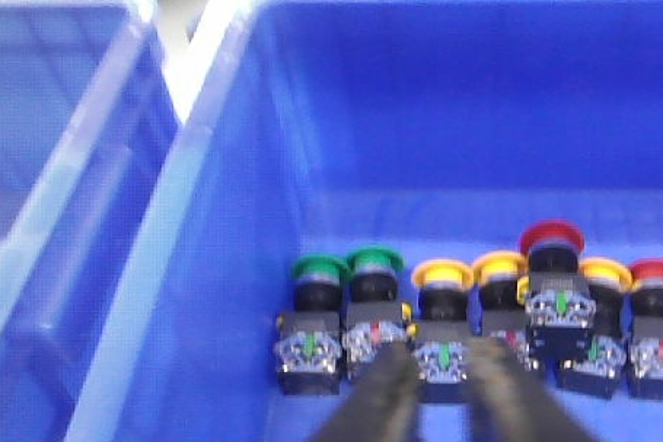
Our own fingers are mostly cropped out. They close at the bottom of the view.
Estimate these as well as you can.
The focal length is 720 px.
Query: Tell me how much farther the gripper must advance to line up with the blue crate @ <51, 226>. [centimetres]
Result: 17.0
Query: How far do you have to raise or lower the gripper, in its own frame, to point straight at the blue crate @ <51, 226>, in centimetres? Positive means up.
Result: -2.8
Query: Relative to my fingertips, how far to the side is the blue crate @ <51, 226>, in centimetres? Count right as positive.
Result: -14.9
